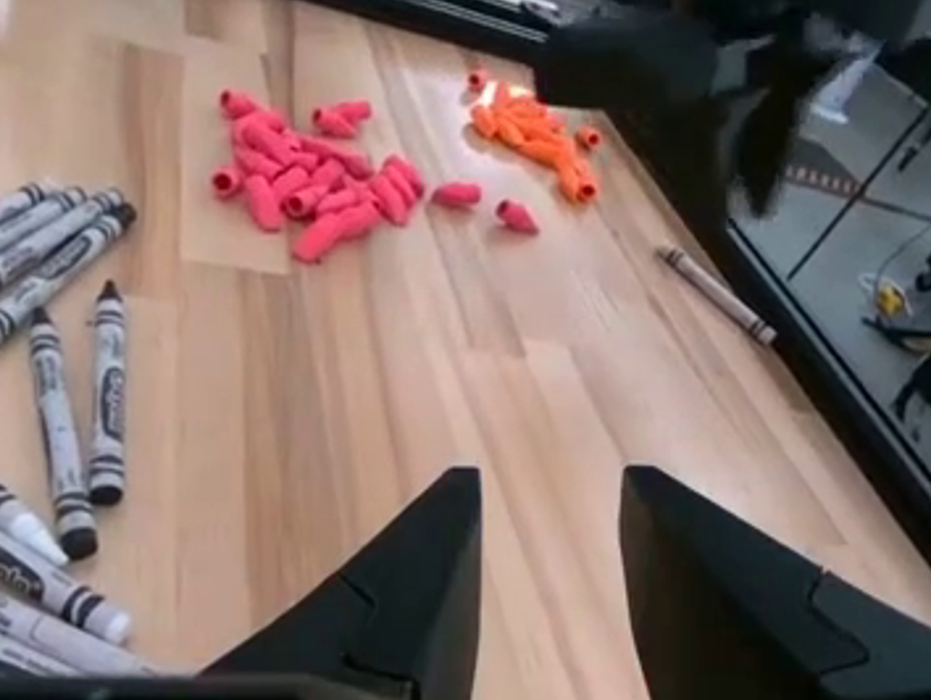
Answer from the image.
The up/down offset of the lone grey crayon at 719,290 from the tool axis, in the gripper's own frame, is 74 millimeters down.
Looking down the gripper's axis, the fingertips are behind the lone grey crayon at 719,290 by 337 millimeters.
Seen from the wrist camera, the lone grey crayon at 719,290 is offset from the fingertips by 115 millimeters right.
